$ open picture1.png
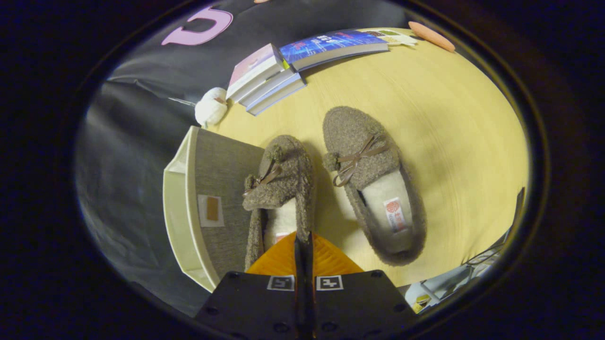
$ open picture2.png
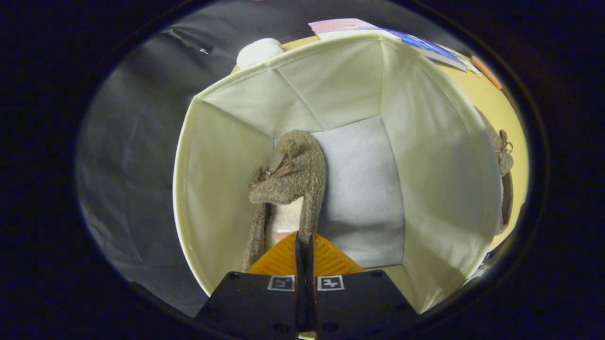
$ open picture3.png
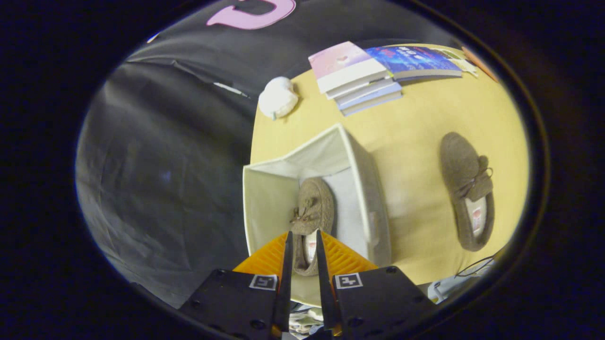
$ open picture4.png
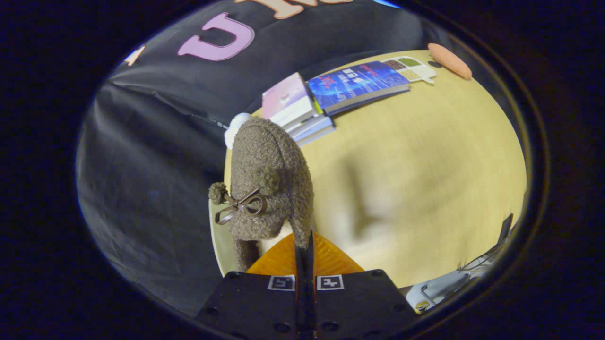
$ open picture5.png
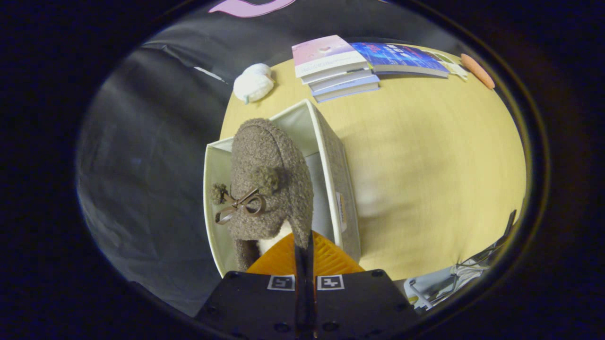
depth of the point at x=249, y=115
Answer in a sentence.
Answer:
The point at x=249, y=115 is at a depth of 46.0 cm.
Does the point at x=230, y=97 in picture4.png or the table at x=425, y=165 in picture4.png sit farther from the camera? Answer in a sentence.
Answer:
From the camera's viewpoint, the farther of the point at x=230, y=97 in picture4.png and the table at x=425, y=165 in picture4.png is the point at x=230, y=97 in picture4.png.
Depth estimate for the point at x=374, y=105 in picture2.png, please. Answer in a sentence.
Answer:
As far as I can tell, the point at x=374, y=105 in picture2.png is 15.6 cm from the camera.
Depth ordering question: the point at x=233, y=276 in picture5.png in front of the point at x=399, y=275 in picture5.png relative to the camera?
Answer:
yes
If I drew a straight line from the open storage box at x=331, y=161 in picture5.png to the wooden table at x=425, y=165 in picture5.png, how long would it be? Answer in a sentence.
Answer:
The actual distance between the open storage box at x=331, y=161 in picture5.png and the wooden table at x=425, y=165 in picture5.png is close to 22.5 cm.
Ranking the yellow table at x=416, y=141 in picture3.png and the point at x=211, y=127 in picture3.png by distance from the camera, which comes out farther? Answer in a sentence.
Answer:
Depth comparison of the yellow table at x=416, y=141 in picture3.png and the point at x=211, y=127 in picture3.png: the farther is the point at x=211, y=127 in picture3.png.
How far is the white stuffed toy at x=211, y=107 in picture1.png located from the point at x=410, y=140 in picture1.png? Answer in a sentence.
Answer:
In the real scene, the white stuffed toy at x=211, y=107 in picture1.png and the point at x=410, y=140 in picture1.png are separated by 55.6 cm, point to point.
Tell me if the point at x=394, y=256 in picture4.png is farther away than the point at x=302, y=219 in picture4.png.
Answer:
yes
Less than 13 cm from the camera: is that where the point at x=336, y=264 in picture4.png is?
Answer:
yes
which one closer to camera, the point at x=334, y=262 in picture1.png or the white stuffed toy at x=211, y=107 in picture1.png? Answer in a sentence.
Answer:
Between the point at x=334, y=262 in picture1.png and the white stuffed toy at x=211, y=107 in picture1.png, the one that comes first in depth is the point at x=334, y=262 in picture1.png.
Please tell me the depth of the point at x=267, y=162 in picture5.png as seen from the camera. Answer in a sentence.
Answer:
As far as I can tell, the point at x=267, y=162 in picture5.png is 12.4 cm from the camera.
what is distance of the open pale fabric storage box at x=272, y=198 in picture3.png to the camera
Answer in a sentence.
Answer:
The scene depth at the open pale fabric storage box at x=272, y=198 in picture3.png is 28.5 cm.
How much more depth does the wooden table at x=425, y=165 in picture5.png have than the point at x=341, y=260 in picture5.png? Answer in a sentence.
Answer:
The depth gap between the point at x=341, y=260 in picture5.png and the farther wooden table at x=425, y=165 in picture5.png is 14.4 cm.
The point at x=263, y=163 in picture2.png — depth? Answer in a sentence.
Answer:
As far as I can tell, the point at x=263, y=163 in picture2.png is 20.8 cm from the camera.
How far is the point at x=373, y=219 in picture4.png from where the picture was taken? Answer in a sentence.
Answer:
The distance from the camera to the point at x=373, y=219 in picture4.png is 29.6 cm.
